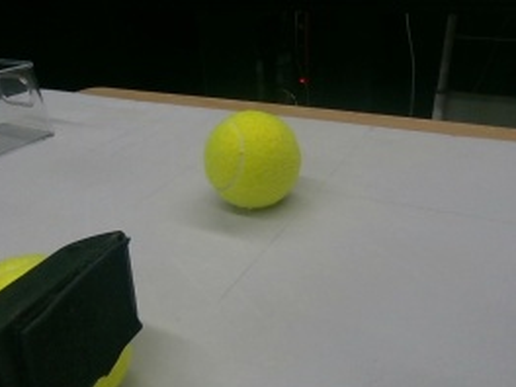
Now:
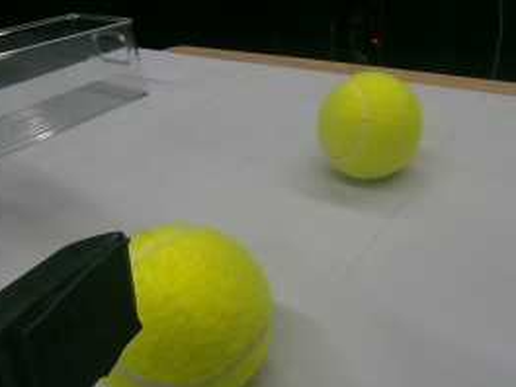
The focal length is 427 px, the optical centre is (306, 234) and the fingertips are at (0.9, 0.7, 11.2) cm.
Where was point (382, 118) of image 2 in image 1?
[257, 151]
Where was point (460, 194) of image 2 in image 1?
[338, 218]
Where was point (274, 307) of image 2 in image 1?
[149, 332]
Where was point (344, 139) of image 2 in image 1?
[226, 172]
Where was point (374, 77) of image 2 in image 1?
[251, 115]
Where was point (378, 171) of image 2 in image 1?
[260, 200]
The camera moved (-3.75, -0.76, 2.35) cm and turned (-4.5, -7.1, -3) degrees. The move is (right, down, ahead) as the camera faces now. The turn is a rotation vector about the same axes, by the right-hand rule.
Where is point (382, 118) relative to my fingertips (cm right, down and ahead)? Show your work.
Same point in image 1: (257, 151)
Lens distortion: small
With the camera's turn undone = (257, 151) rotated by (4.5, 7.1, 3) degrees = (315, 115)
Shift in x = 315 - 382 = -67 px
Pixels from centre = 315 - 306 = 9 px
Depth = (focal length * move right - pixels from centre * move ahead) / shift = (427 * (-3.75) - 9 * 2.35) / (-67) = (-1601.25 - 21.15) / (-67) = -1622.4 / (-67) = 24.2 cm
Right of the camera = (x - centre x) * depth / focal length = (382 - 306) * 24.2 / 427 = 4.3 cm
Down from the camera = (y - centre y) * depth / focal length = (118 - 234) * 24.2 / 427 = -6.6 cm
From the fingertips = (right, down, depth) - fingertips = (4.3, -6.6, 24.2) - (0.9, 0.7, 11.2) = (3.4, -7.3, 13.0) cm
Between the fingers? no
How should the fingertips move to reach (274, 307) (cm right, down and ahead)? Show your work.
Same point in image 1: (149, 332)
Lens distortion: small
With the camera's turn undone = (149, 332) rotated by (4.5, 7.1, 3) degrees = (205, 288)
Shift in x = 205 - 274 = -69 px
Pixels from centre = 205 - 306 = -101 px
Depth = (focal length * move right - pixels from centre * move ahead) / shift = (427 * (-3.75) - (-101) * 2.35) / (-69) = (-1601.25 - (-237.35)) / (-69) = -1363.9 / (-69) = 19.8 cm
Right of the camera = (x - centre x) * depth / focal length = (274 - 306) * 19.8 / 427 = -1.5 cm
Down from the camera = (y - centre y) * depth / focal length = (307 - 234) * 19.8 / 427 = 3.4 cm
From the fingertips = (right, down, depth) - fingertips = (-1.5, 3.4, 19.8) - (0.9, 0.7, 11.2) = (-2.4, 2.7, 8.6) cm
Between the fingers? no
